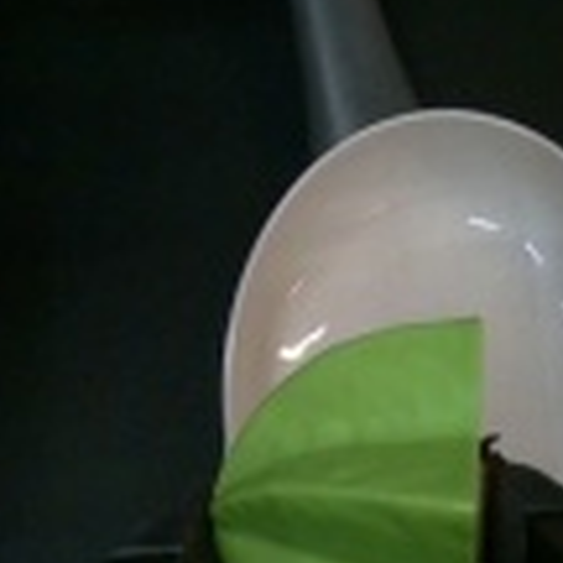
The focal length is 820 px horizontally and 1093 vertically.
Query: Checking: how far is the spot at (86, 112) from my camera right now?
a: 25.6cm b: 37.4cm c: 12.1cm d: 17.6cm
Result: a: 25.6cm
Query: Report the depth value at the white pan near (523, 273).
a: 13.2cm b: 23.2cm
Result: b: 23.2cm
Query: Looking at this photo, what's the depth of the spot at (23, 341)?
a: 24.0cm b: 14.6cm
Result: a: 24.0cm
